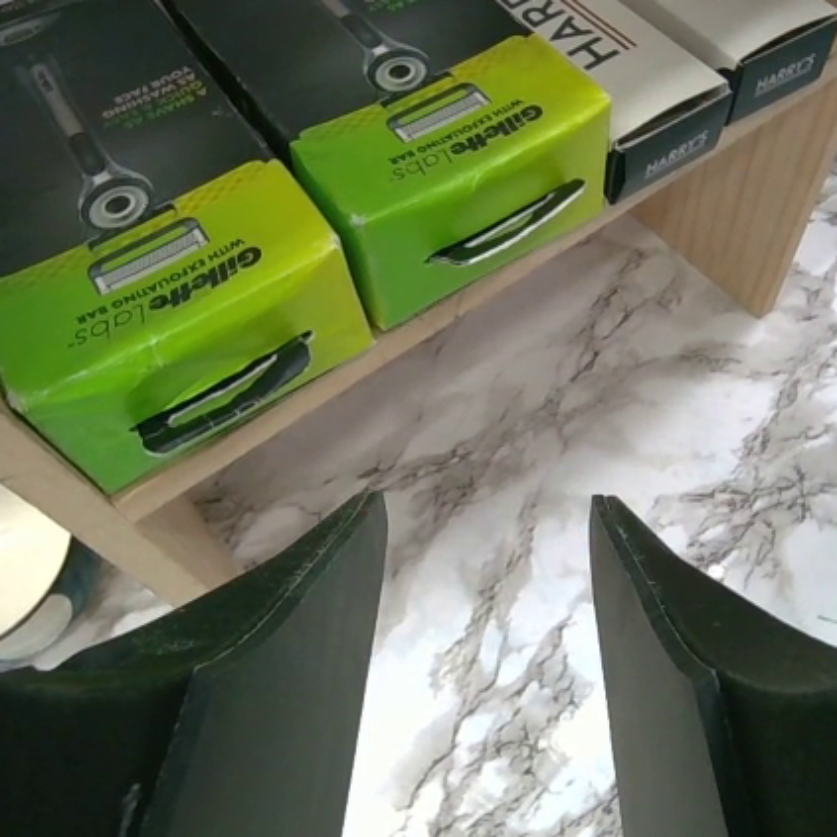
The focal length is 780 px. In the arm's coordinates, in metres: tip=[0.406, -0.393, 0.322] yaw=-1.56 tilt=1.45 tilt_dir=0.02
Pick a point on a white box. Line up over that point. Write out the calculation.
White box: pixel (669, 101)
Going straight down, the gripper lands at: (512, 767)
Offset right in the picture ≈ 0.060 m
Offset up in the picture ≈ 0.181 m
Picture right, in the arm's axes = (cos(yaw), sin(yaw)) = (cos(-1.56), sin(-1.56)) = (0.011, -1.000)
Picture up, in the arm's axes = (-sin(yaw), cos(yaw)) = (1.000, 0.011)
Move = offset right × picture right + offset up × picture up = 0.060 × (0.011, -1.000) + 0.181 × (1.000, 0.011) = (0.182, -0.058) m
Target = tip + move = (0.406, -0.393) + (0.182, -0.058) = (0.588, -0.451) m
Length of the move = √(0.182² + (-0.058)²) = 0.191 m
Already lined up (within 0.02 m)? 0.191 ≥ 0.02, so no
